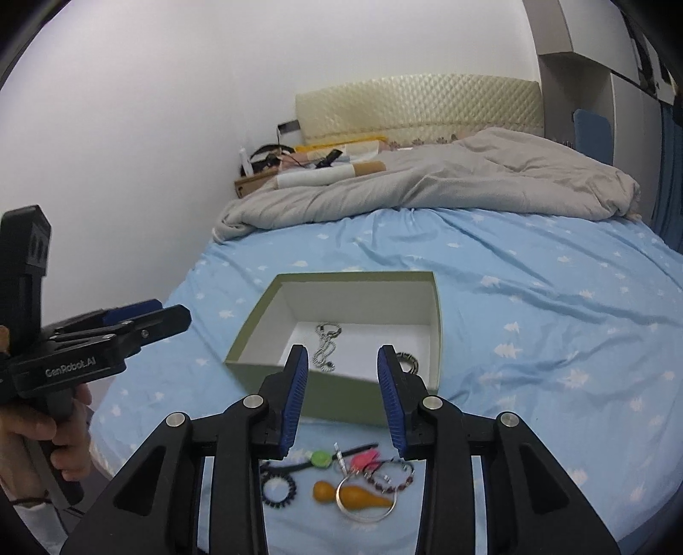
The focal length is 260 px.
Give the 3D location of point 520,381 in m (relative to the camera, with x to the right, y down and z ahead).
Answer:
(0.243, 0.130, 0.273)

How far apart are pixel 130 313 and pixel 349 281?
28.7cm

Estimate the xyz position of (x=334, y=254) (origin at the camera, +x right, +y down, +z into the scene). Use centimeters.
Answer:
(-1.2, -7.3, 62.1)

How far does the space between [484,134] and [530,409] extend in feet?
4.154

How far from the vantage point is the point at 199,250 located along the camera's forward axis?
1.331 meters

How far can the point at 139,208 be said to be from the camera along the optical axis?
0.896 m

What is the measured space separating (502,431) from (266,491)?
1.005ft

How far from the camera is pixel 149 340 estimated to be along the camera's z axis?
127 millimetres

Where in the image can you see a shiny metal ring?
(363,500)

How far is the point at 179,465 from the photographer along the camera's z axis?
0.158ft

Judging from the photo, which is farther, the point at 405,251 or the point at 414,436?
the point at 405,251

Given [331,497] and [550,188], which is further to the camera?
[550,188]

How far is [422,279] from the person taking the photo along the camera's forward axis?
0.349m

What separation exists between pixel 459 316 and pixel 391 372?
349 millimetres

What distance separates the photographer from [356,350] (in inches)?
15.51

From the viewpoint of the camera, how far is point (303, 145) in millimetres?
1682

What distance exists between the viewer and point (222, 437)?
6.0 centimetres

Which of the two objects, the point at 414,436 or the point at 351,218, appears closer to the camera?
the point at 414,436
